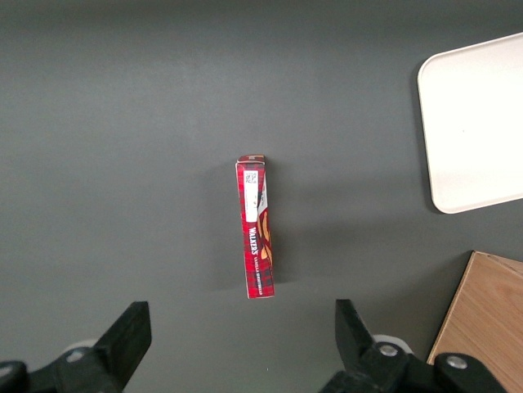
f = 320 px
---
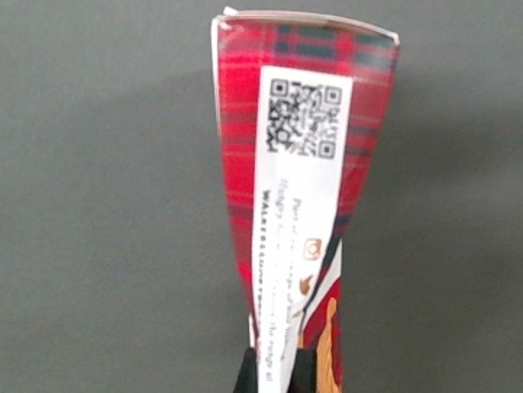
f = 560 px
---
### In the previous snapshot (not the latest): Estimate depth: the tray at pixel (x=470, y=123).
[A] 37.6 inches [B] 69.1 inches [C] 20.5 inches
[C] 20.5 inches

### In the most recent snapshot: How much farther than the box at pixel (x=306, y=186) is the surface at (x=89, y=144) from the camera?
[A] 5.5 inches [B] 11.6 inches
[A] 5.5 inches

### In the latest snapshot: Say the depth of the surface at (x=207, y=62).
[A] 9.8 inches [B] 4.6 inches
[A] 9.8 inches

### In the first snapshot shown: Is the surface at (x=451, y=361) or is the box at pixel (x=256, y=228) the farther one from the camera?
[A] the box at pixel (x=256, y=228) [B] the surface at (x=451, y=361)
[A] the box at pixel (x=256, y=228)

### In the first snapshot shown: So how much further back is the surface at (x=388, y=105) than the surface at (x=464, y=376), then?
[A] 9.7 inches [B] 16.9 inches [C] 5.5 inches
[B] 16.9 inches

